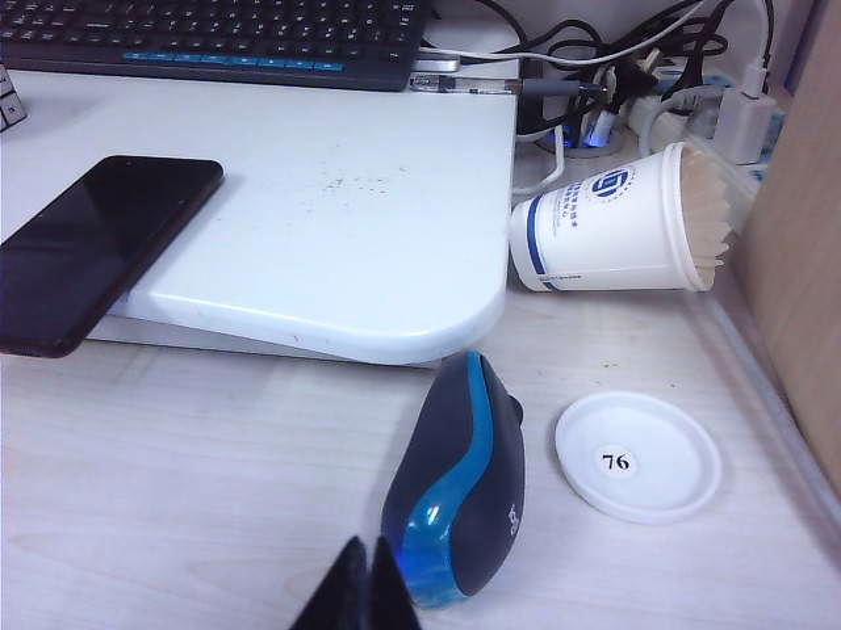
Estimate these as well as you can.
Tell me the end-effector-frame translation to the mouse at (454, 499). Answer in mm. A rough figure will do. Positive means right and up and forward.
[16, -69, 70]
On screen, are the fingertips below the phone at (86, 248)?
yes
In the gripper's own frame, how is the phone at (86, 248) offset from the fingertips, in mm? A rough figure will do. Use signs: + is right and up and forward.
[-152, -37, 186]
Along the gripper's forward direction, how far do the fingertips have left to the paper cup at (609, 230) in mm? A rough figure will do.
214
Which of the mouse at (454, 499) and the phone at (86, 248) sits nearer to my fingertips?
mouse
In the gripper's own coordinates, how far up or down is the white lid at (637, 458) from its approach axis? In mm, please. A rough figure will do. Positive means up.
-110
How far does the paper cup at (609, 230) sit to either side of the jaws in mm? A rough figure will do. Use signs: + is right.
94
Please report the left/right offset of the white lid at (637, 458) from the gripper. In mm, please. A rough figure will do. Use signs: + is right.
98
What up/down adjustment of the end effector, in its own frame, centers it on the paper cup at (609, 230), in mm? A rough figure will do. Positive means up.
-38
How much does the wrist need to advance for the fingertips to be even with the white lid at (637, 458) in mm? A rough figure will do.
130
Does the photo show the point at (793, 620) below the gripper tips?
yes
